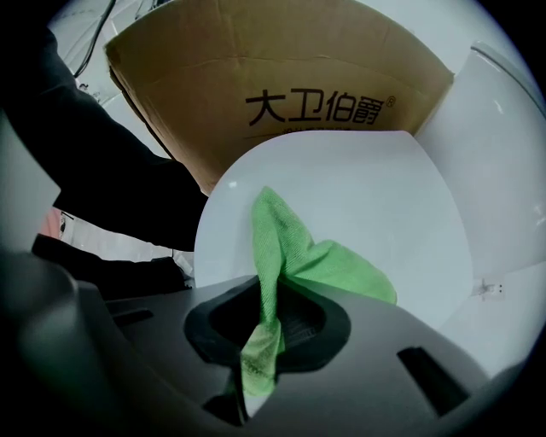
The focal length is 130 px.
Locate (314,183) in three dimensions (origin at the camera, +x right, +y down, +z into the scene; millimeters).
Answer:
(52, -39, 157)

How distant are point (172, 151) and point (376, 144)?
44.2cm

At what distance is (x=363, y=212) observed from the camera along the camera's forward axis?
13.7 cm

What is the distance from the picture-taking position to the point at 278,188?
0.510 feet

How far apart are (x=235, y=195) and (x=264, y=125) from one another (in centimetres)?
20.7

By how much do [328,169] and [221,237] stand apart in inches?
6.23

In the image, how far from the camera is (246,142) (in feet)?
0.943

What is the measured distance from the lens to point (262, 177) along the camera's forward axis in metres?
0.159

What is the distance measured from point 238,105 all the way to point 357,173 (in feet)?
0.812

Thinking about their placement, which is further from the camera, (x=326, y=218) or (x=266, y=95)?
(x=266, y=95)

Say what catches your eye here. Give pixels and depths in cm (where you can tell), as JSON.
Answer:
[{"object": "lid", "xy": [359, 188], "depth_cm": 14.8}, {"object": "cloth", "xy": [286, 248], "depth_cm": 11.6}, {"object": "box", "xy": [290, 86]}]

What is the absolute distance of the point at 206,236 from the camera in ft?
0.423

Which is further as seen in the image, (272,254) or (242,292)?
(272,254)

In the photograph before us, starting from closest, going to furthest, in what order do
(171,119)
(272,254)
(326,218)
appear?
(272,254) < (326,218) < (171,119)

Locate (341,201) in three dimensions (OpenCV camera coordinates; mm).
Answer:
(83, -16, 145)

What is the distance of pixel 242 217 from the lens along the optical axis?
14.2cm

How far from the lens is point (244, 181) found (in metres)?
0.155

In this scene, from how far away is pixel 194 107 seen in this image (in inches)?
7.21
